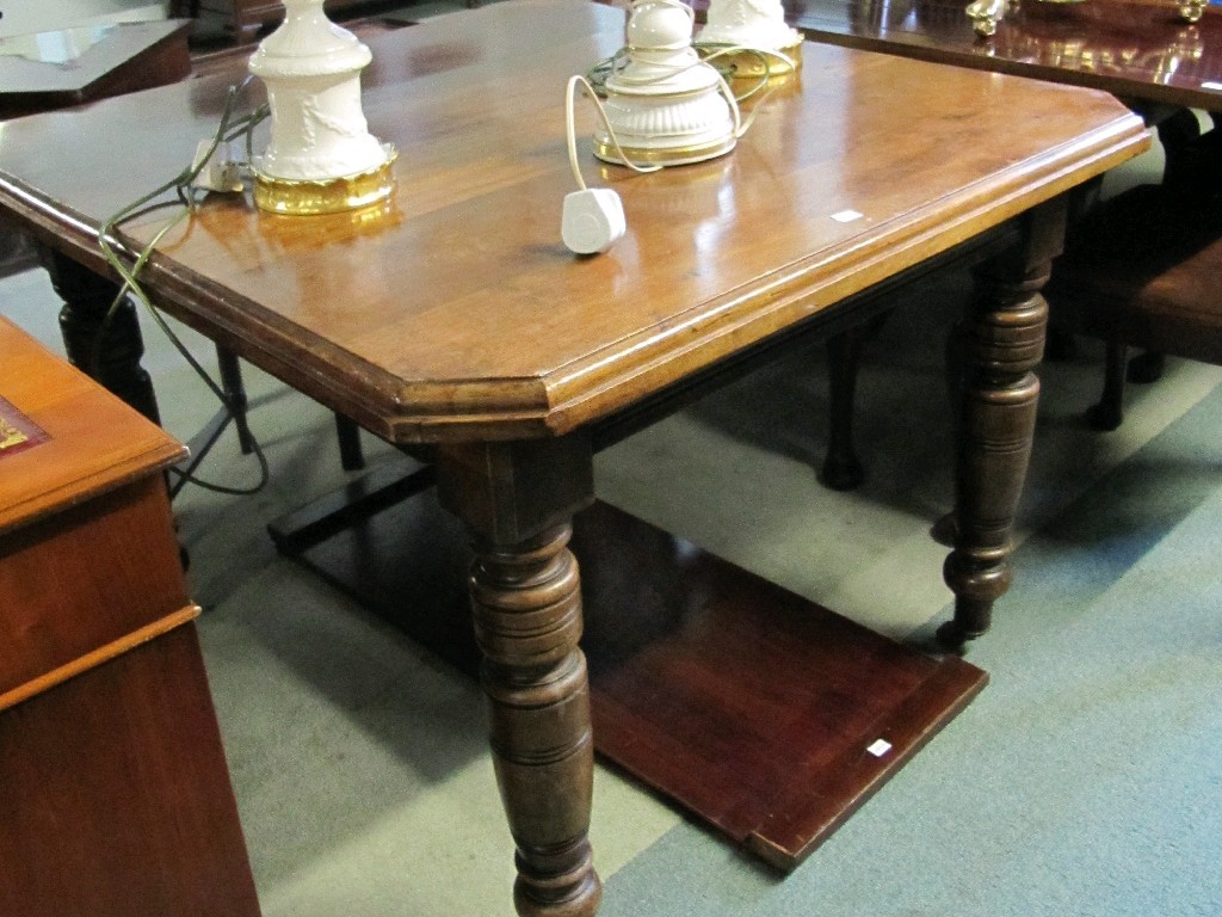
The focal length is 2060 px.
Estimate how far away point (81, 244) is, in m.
2.06
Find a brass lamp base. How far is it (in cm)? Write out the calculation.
Pixel: (325, 191)
Endpoints: (254, 199), (394, 183)
Apparent size = √((394 − 254)² + (199 − 183)²) = 141 px
Real size ≈ 14.0 cm
Depth = focal length × real size / apparent size = 2060 × 14.0 / 141 = 204.5 cm
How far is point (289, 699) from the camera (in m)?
2.64
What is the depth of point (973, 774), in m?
2.44
